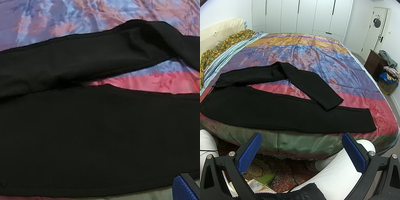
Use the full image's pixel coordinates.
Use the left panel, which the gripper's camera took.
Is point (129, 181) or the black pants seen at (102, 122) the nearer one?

point (129, 181)

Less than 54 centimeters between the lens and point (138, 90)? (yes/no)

yes

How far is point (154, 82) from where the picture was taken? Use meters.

0.412 meters

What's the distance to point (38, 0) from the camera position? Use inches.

27.9 inches

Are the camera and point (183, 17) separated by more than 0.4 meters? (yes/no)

yes

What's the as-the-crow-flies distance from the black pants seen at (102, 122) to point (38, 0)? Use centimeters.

59.4 centimeters

